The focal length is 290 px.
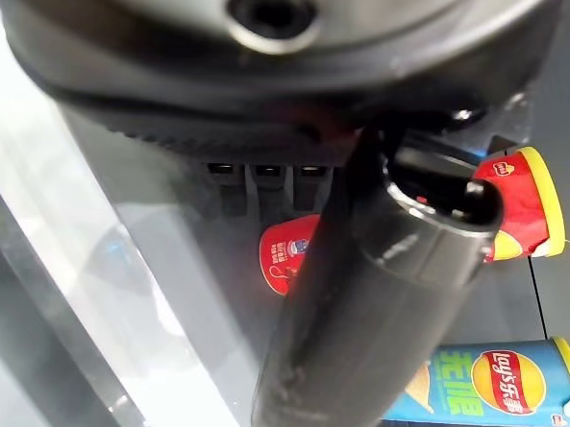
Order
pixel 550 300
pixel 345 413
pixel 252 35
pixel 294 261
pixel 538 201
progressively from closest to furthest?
pixel 252 35 → pixel 345 413 → pixel 538 201 → pixel 294 261 → pixel 550 300

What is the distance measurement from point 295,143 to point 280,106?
0.060 ft

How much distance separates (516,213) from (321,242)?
131mm

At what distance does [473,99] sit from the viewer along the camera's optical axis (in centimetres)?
5.2

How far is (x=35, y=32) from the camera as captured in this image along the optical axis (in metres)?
0.050

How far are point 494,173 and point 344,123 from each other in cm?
12.8

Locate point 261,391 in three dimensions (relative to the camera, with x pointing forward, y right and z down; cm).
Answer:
(8.2, -0.6, 5.0)

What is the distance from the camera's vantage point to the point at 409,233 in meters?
0.052

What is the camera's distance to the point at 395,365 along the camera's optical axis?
63mm

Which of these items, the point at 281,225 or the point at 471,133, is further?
the point at 281,225

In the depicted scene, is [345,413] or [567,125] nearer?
[345,413]

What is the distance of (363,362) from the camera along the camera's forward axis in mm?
63

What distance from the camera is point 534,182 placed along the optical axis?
137 millimetres

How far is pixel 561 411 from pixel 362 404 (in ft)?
0.686

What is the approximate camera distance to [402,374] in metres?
0.065

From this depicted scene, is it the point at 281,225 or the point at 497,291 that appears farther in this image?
the point at 497,291

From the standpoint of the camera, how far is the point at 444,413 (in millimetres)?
206

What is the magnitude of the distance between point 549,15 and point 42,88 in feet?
0.293

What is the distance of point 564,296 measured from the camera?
28.8 cm

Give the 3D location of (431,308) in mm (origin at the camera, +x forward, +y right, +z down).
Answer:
(56, 29, 19)

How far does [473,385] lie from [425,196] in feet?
0.714

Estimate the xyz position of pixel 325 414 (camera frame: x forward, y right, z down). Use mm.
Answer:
(70, 10, 49)

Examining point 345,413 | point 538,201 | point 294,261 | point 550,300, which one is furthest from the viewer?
point 550,300
